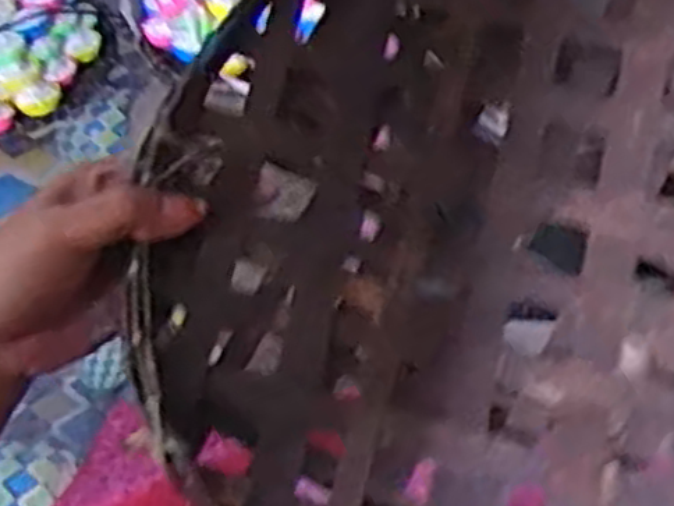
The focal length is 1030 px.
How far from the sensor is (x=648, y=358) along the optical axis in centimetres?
38.5

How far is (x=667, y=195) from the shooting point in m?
0.41

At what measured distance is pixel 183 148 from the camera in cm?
40.8

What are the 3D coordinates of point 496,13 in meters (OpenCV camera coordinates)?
(0.067, -0.101, 0.434)

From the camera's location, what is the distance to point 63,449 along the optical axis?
3.358 feet

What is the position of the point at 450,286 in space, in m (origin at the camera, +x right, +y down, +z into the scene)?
(0.043, 0.013, 0.395)

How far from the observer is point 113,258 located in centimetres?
39.4

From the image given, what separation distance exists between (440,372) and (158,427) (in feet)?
0.35

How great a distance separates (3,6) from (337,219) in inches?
44.74

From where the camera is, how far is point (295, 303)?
0.40m

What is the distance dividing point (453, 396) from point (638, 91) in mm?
149

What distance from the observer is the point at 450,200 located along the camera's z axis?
40.7cm

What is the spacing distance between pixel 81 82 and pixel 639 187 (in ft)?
3.62

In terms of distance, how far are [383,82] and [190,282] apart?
115 mm

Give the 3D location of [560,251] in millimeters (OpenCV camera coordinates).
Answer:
(86, -1, 398)

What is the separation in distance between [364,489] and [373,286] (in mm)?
78

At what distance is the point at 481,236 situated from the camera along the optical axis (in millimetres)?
400

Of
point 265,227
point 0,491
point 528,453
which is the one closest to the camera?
point 528,453

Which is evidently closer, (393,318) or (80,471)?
(393,318)

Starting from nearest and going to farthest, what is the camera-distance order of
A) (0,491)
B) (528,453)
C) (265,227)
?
(528,453) → (265,227) → (0,491)

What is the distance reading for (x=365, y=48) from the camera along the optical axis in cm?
43.0

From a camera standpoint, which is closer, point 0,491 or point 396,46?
point 396,46
